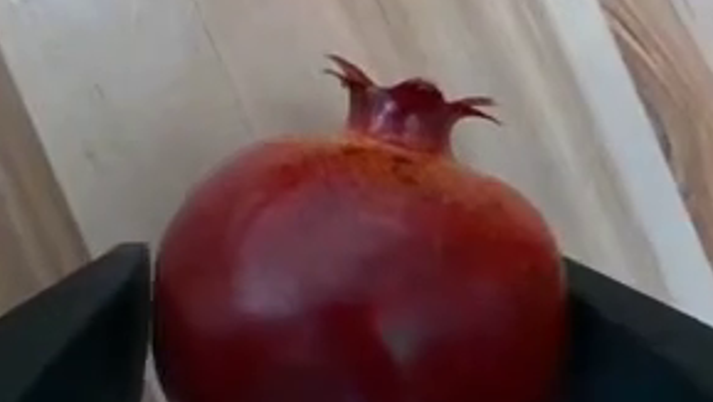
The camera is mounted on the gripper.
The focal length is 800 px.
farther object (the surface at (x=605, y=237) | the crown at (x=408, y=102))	The surface at (x=605, y=237).
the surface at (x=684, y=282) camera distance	13.6 cm.
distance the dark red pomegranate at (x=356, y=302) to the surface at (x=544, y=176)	6.0 cm.
